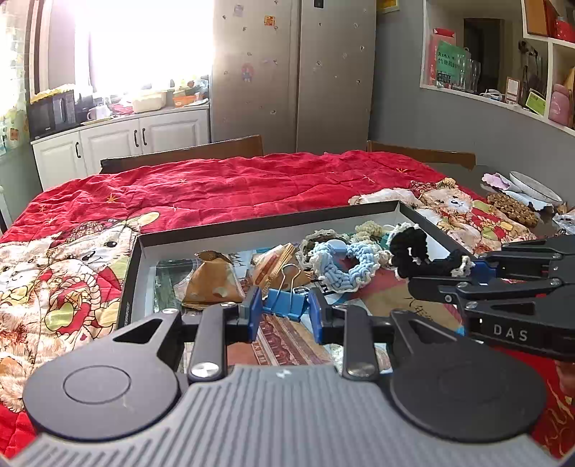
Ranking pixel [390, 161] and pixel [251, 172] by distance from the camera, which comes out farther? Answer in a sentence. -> Pixel [390, 161] is deeper.
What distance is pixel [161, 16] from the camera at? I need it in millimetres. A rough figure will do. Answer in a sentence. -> It's 1394 mm away.
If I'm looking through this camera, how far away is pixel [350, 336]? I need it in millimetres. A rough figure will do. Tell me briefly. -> 78 mm from the camera.
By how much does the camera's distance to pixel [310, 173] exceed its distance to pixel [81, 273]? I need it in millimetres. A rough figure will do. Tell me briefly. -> Roughly 273 mm.
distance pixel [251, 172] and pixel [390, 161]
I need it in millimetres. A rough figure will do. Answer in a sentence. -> They're about 334 mm apart.
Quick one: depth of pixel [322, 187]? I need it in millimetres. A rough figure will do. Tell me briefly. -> Roughly 443 mm from the viewpoint.
